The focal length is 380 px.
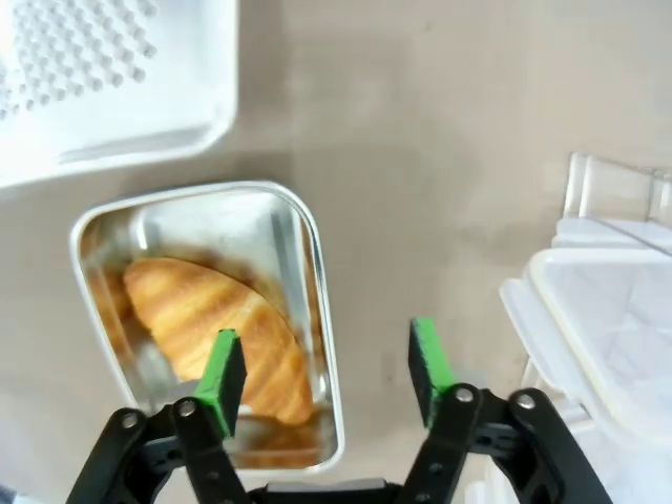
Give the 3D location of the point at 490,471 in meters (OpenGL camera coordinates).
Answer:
(0.111, -0.152, -0.229)

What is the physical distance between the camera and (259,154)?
0.204 metres

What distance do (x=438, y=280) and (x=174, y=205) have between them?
6.60 inches

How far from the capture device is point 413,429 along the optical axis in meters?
0.284

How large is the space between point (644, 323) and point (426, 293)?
0.135m

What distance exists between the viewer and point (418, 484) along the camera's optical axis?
69 mm

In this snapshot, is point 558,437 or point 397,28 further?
point 397,28

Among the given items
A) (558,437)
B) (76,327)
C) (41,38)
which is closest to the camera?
(558,437)

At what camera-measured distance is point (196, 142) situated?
0.656 ft

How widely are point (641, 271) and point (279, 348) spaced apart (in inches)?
9.17

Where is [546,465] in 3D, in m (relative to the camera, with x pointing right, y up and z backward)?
(0.050, -0.049, -0.072)

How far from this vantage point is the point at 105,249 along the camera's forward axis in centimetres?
20.0

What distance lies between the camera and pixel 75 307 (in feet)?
0.785

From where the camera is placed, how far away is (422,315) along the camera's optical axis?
0.799 feet

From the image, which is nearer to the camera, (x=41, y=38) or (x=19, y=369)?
(x=41, y=38)

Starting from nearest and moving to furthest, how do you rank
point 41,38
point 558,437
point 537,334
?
point 558,437 < point 537,334 < point 41,38

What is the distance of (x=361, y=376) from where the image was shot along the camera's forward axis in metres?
0.261

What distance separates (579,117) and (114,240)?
30.1 centimetres

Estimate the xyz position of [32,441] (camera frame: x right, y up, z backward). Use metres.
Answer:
(-0.357, -0.213, -0.307)

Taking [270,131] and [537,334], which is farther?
[270,131]

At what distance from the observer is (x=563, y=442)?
2.97 inches

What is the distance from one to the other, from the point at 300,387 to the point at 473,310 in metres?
0.123

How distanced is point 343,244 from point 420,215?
0.158 feet
